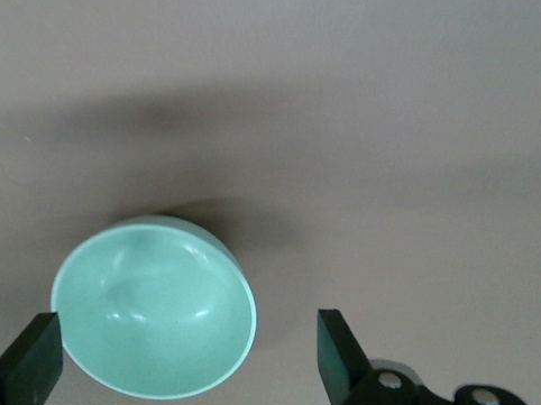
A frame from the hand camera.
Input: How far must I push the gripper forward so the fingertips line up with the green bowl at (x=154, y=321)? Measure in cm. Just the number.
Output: 15.9
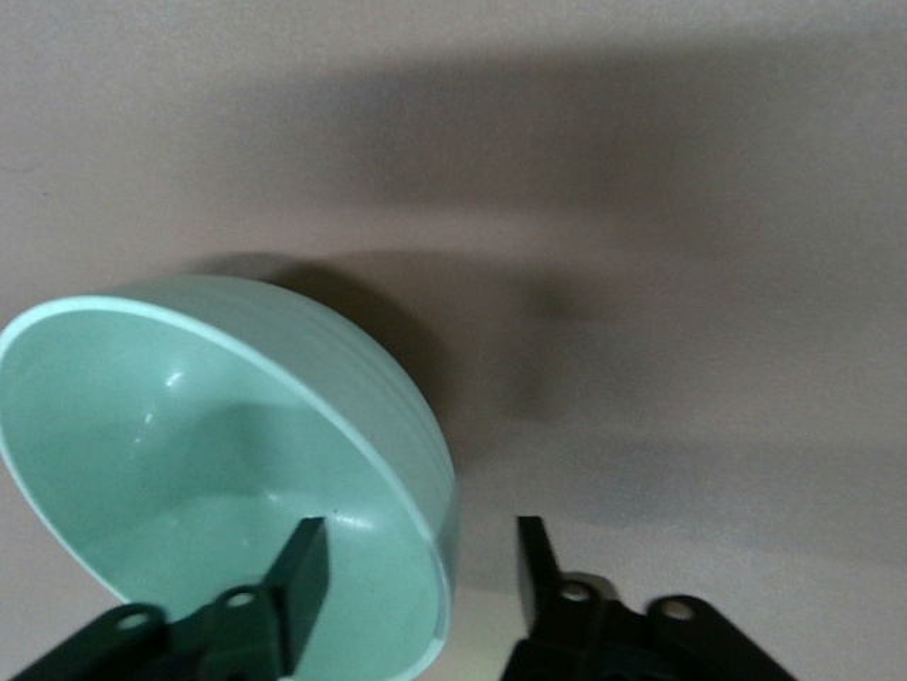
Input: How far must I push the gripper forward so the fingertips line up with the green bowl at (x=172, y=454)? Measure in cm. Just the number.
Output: 3.2
